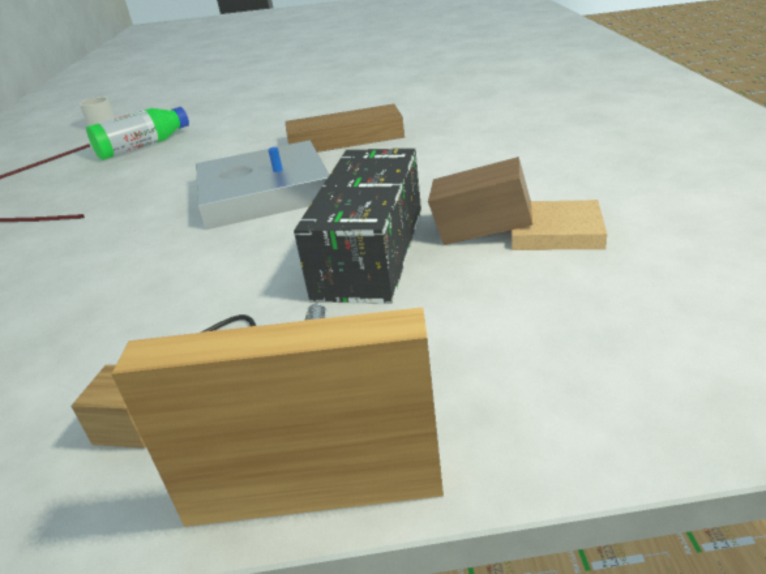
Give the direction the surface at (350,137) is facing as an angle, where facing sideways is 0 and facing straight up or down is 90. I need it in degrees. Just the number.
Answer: 0
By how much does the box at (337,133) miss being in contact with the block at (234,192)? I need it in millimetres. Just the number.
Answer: 30
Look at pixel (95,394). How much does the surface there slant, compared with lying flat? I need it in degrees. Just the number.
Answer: 0
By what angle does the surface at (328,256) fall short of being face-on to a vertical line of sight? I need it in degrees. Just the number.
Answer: 90
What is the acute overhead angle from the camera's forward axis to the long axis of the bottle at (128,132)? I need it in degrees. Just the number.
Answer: 55
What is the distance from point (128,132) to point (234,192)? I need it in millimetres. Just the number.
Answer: 301
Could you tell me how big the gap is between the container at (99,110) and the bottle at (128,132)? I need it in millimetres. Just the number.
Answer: 109
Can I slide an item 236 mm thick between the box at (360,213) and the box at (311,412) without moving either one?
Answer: no
